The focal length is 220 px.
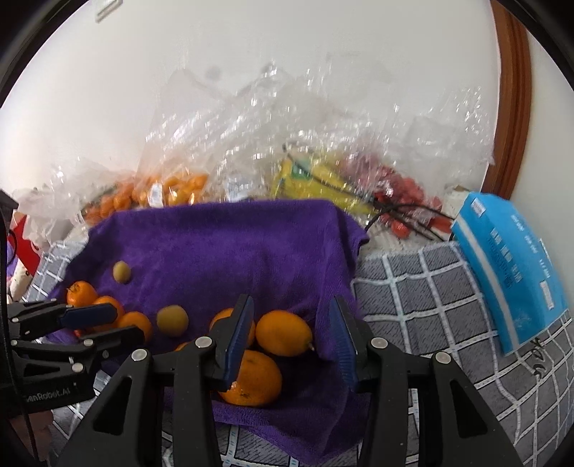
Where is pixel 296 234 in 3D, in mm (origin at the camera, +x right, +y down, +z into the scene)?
(5, -10, 229)

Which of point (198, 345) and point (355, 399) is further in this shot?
point (355, 399)

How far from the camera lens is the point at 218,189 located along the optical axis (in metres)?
0.280

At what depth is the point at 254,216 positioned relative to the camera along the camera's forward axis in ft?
0.793

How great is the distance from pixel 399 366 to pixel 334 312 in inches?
1.79

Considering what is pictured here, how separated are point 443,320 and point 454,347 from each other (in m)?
0.026

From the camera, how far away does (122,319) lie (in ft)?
0.469

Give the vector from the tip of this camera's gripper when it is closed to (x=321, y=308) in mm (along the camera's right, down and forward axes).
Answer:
(20, 8, 19)

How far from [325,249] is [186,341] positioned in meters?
0.141

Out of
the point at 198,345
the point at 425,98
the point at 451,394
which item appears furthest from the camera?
the point at 425,98

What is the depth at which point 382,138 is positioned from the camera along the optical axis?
201 mm

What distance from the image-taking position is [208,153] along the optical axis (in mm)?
300

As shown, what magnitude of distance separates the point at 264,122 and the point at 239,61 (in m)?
0.131

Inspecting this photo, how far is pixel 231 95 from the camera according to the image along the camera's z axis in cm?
27.4

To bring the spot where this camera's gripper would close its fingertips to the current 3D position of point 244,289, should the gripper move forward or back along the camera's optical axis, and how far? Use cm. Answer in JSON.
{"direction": "forward", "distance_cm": 6.3}

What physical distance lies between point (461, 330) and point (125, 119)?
0.603 meters

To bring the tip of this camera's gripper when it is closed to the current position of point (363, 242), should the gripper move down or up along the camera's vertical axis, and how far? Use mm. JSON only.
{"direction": "up", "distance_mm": 38}

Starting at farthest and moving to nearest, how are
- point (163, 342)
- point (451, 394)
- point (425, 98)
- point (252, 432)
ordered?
point (425, 98) > point (163, 342) > point (252, 432) > point (451, 394)

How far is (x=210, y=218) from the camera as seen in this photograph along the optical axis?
0.250m

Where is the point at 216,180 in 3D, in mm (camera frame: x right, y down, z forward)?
(-107, -90, 293)

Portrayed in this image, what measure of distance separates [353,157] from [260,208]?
0.119m

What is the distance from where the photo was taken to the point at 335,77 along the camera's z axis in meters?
0.150

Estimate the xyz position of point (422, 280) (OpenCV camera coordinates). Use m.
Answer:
(0.123, 0.034, 0.179)

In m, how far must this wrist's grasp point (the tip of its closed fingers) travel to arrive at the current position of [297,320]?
0.016

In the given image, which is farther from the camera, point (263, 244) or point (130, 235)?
point (130, 235)

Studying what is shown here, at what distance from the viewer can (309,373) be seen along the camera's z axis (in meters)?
0.127

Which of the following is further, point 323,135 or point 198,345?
point 323,135
